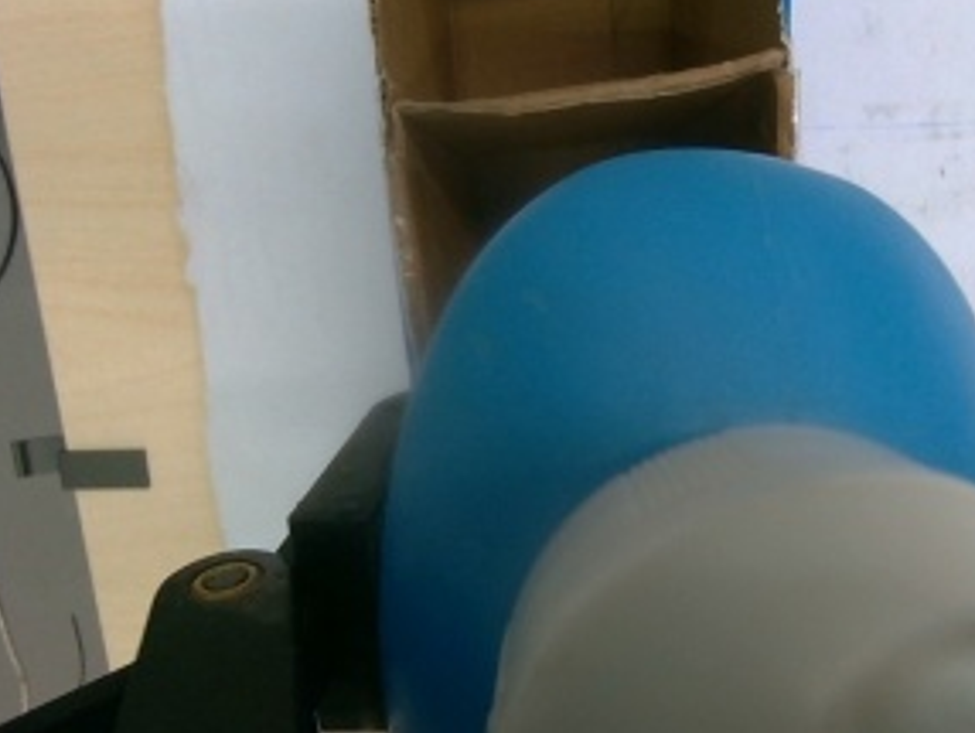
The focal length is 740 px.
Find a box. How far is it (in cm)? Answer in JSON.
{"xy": [547, 73], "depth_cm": 32.8}
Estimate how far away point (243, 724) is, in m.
0.06
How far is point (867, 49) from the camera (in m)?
0.33
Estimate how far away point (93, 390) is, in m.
0.37
